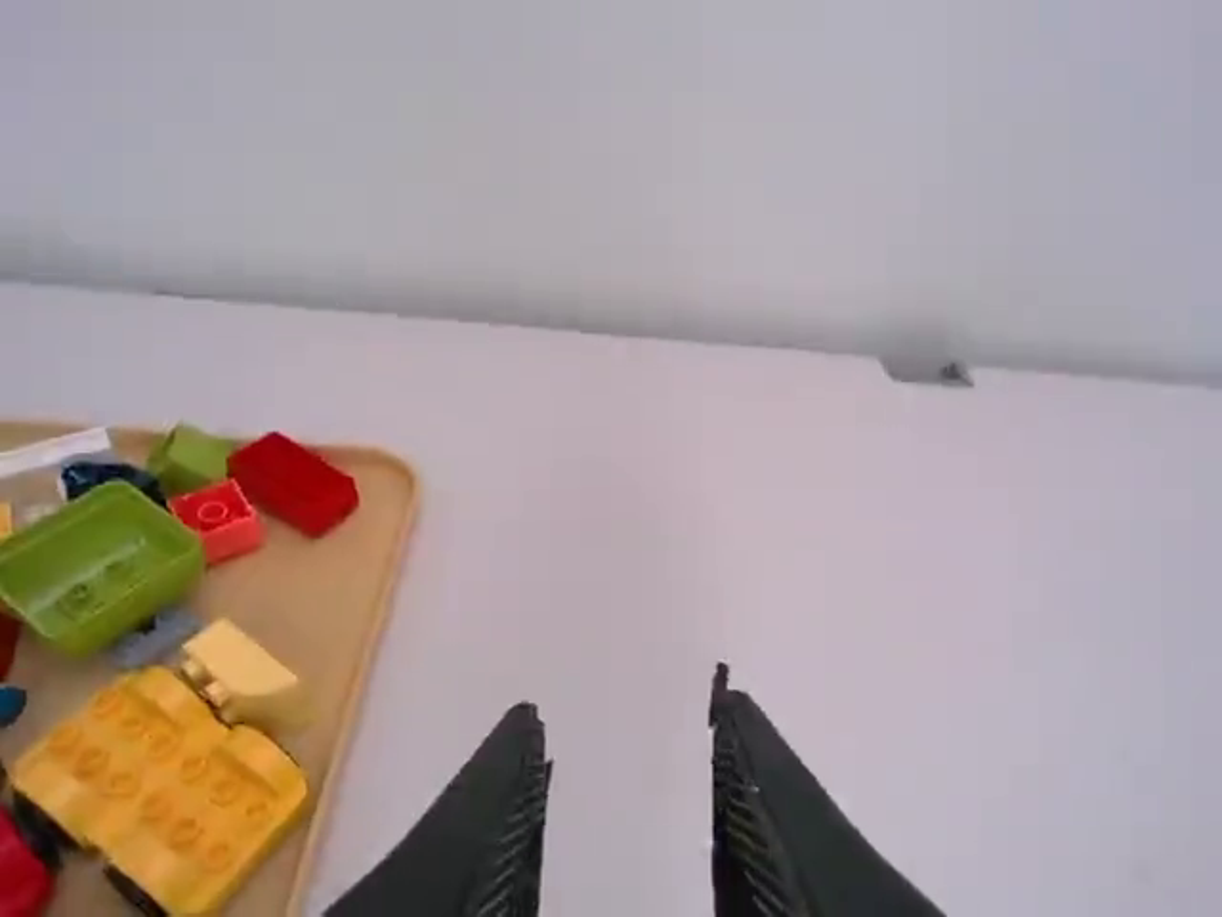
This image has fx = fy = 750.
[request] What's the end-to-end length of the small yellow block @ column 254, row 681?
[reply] 0.056 m.
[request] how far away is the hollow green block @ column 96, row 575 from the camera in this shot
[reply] 0.307 m.
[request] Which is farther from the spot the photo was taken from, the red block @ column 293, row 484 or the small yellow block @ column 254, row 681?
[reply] The red block.
